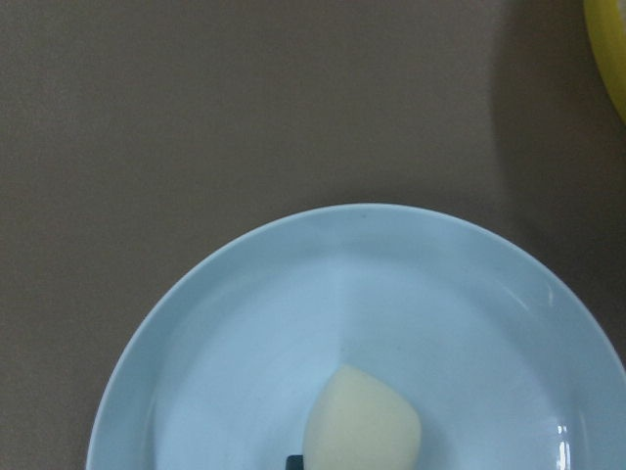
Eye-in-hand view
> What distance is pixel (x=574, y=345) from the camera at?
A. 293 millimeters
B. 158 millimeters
B. 158 millimeters
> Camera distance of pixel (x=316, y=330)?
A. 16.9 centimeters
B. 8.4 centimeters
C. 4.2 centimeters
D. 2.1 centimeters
A. 16.9 centimeters
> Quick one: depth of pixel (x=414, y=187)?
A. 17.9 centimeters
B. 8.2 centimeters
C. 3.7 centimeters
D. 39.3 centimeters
A. 17.9 centimeters
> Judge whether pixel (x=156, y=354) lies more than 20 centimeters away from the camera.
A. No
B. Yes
A. No
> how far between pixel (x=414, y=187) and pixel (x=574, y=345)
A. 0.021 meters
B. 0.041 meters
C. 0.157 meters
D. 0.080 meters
D. 0.080 meters
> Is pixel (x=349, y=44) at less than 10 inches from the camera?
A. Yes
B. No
A. Yes
